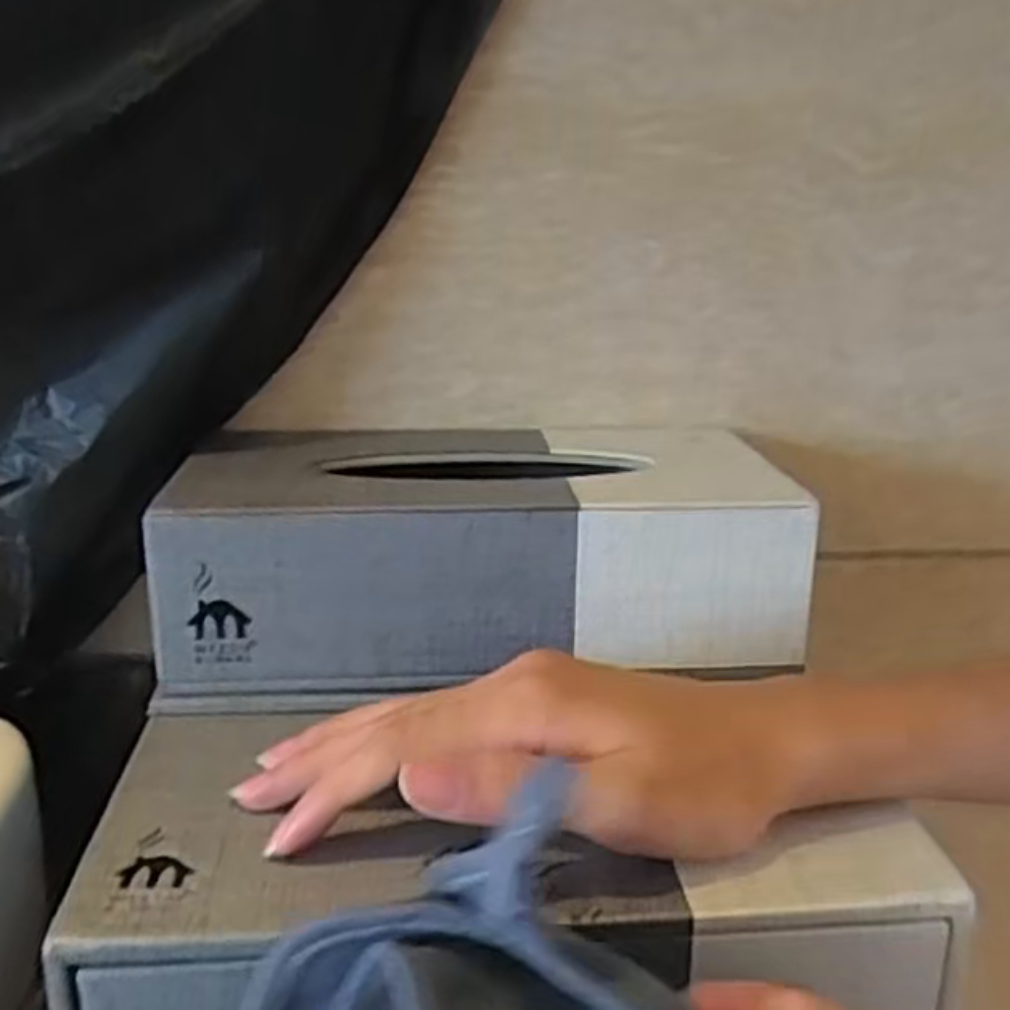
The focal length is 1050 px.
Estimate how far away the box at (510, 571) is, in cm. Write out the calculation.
Opposite edges: (146, 576), (815, 554)
Physical size ≈ 28.1 cm
Apparent size = √((815 - 146)² + (576 - 554)²) = 669 px
Distance from the camera = focal length · physical size / apparent size = 1050 · 28.1 / 669 = 44.1 cm
